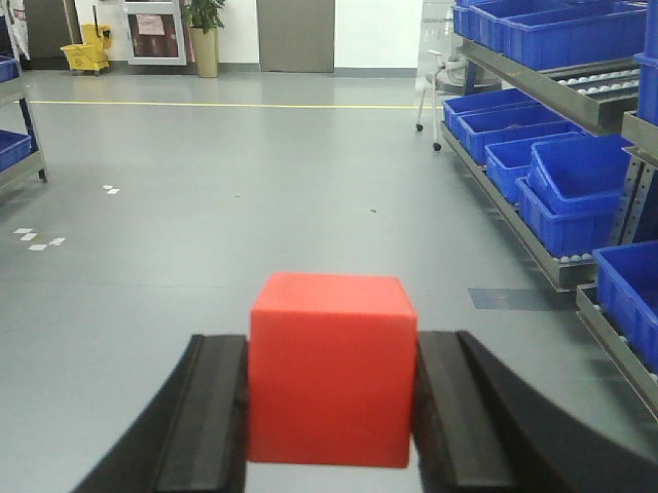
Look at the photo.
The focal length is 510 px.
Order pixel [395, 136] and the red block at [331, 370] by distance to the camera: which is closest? The red block at [331, 370]
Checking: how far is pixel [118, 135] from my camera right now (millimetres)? ~3698 mm
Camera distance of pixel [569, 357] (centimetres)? ~156 cm
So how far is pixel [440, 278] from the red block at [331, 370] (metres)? ~1.91 m
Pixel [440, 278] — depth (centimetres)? ~196 cm
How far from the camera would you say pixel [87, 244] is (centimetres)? ~221 cm
